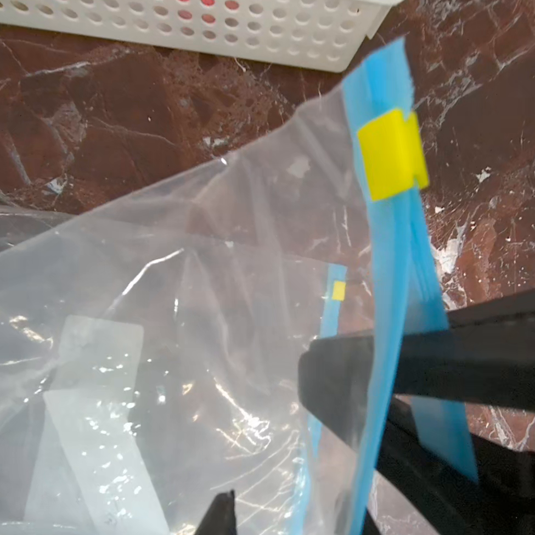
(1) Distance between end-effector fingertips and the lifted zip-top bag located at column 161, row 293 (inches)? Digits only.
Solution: 7.9
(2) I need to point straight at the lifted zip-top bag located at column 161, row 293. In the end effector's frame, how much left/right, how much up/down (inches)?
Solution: 3.6 left / 1.0 down
